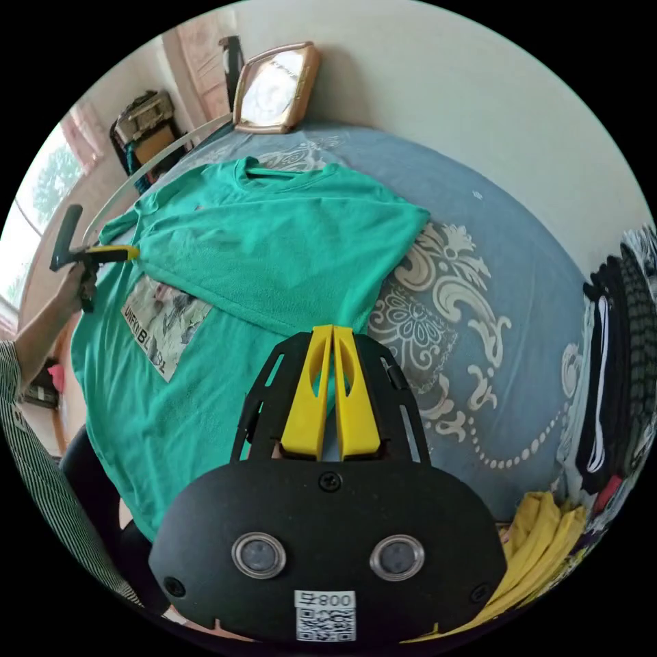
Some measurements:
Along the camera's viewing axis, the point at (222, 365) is 18.8 centimeters out.
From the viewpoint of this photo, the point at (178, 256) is 23.2 centimeters away.
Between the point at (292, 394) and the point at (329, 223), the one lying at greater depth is the point at (329, 223).
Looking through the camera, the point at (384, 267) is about 19.7 centimeters away.
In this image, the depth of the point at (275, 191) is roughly 26.2 centimeters.
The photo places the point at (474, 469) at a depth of 13.8 centimeters.
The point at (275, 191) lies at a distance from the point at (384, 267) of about 23.2 centimeters.
